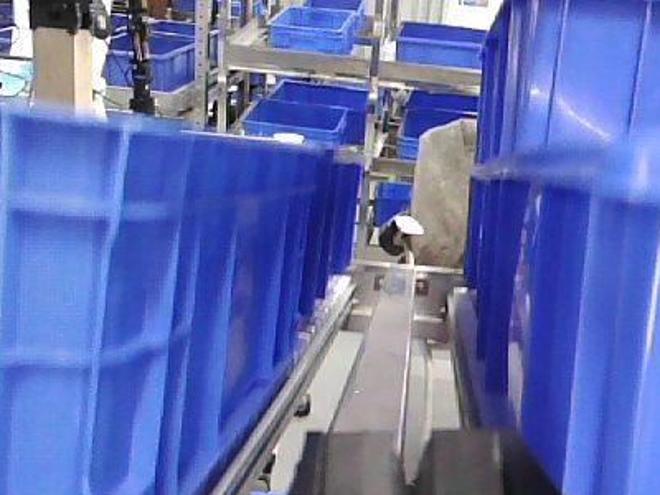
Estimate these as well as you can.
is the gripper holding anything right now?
no, it doesn't look like the dark gripper fingers at the bottom are holding anything.
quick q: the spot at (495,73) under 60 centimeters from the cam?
no
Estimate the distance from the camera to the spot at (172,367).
32.2 centimeters from the camera.
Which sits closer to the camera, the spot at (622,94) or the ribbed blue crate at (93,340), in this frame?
The ribbed blue crate at (93,340), it seems.
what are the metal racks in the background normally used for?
they're normally used for storing things on shelves.
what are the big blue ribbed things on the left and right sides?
they're blue plastic crates.
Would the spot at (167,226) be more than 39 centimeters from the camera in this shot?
no
